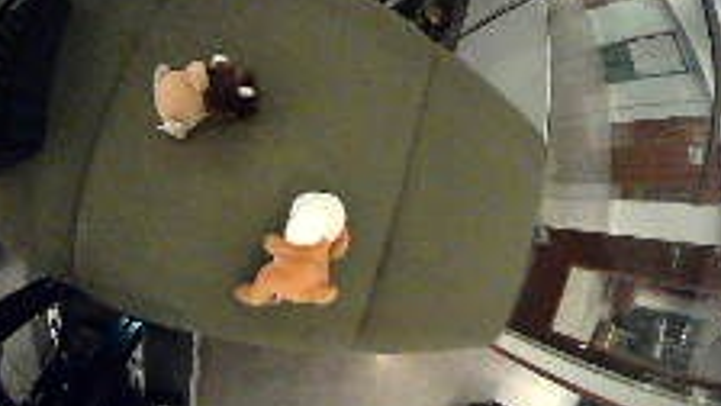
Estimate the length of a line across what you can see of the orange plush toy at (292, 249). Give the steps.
Real size ≈ 13.8 cm
Endpoints: (292, 201), (292, 301)
Size in pixels = 301 − 201 = 100 px
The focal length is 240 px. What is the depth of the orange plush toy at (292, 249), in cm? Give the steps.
Depth = focal length × real size ÷ size in pixels = 240 × 13.8 ÷ 100 = 33.1 cm
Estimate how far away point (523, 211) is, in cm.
65.7
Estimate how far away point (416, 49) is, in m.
0.474
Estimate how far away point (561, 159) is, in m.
1.504
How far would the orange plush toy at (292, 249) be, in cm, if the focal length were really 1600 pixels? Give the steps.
Depth = focal length × real size ÷ size in pixels = 1600 × 13.8 ÷ 100 = 220.8 cm
